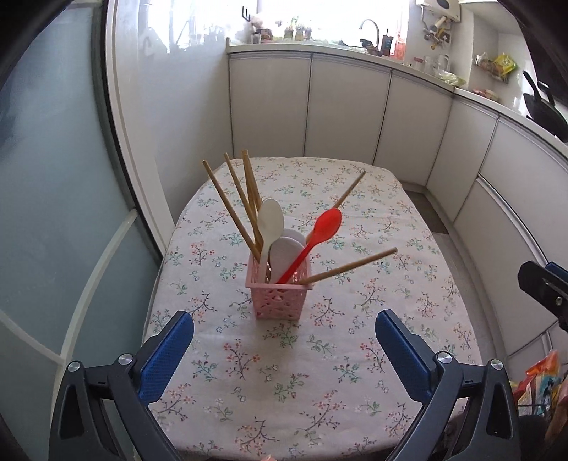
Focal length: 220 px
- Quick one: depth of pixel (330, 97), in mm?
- 882 millimetres.
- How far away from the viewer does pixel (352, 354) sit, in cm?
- 28.9 centimetres.
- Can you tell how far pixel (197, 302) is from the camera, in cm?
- 33.3 centimetres.
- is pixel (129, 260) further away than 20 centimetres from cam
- Yes.
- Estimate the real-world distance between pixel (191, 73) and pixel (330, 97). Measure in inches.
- 26.7 inches.
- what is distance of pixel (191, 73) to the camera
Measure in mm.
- 512 millimetres.
